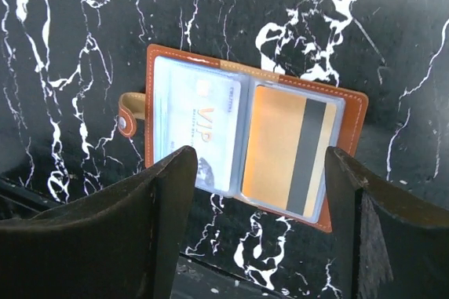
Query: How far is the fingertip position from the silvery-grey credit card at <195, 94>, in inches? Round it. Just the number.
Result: 4
